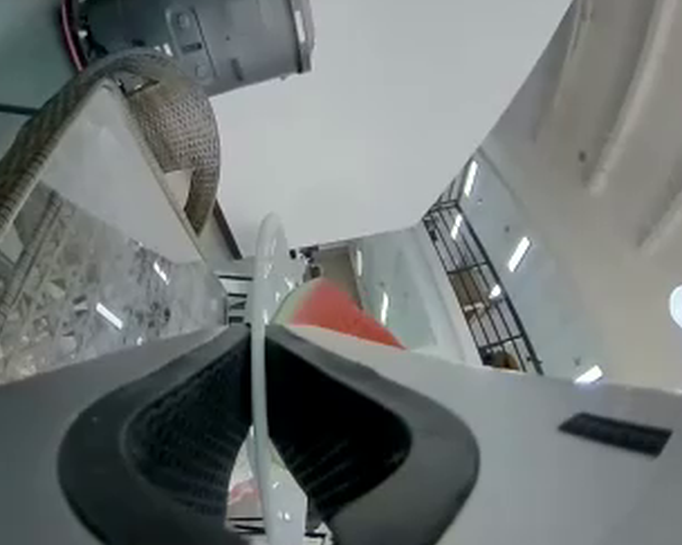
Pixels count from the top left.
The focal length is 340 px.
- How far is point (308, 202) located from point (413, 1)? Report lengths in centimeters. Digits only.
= 179
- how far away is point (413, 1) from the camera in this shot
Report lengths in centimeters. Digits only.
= 161
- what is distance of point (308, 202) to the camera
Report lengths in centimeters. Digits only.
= 291
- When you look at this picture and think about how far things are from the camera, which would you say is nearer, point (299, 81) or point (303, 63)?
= point (303, 63)
